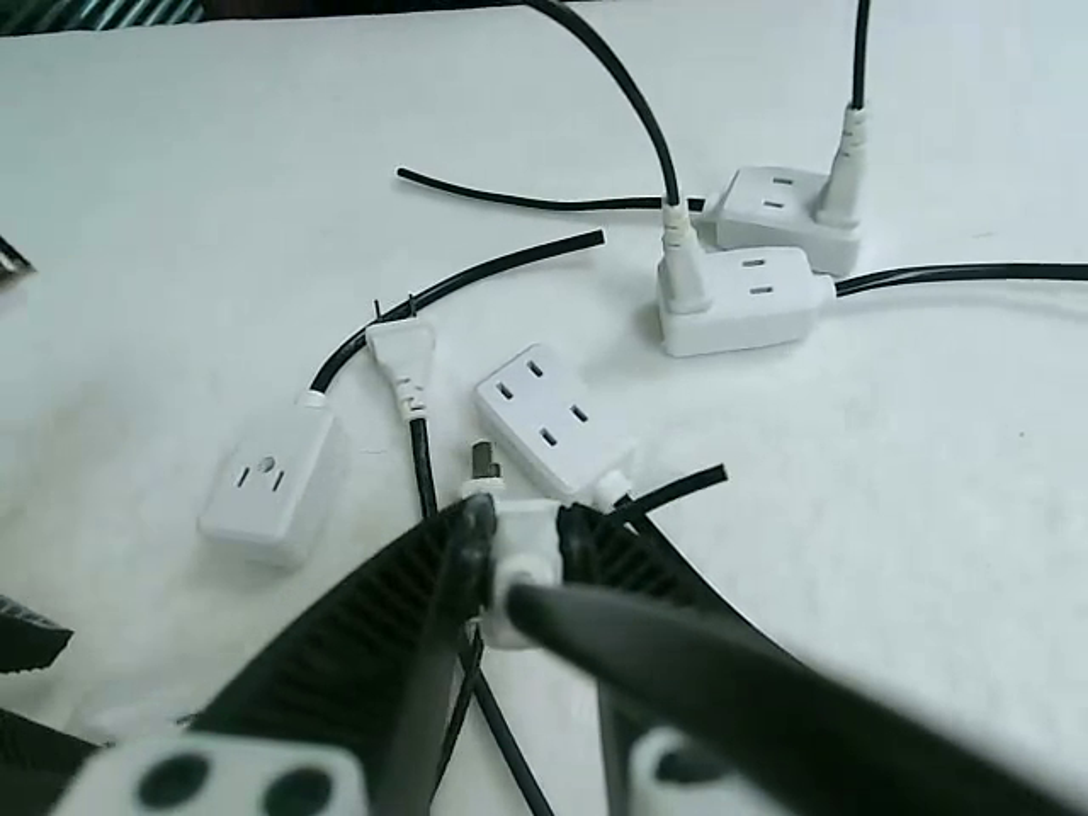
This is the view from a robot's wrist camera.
**Which is nearer in depth, the bare white outlet block or the white two-prong plug?**
Going with the white two-prong plug.

**need width of the bare white outlet block**
Something like 3.0 cm.

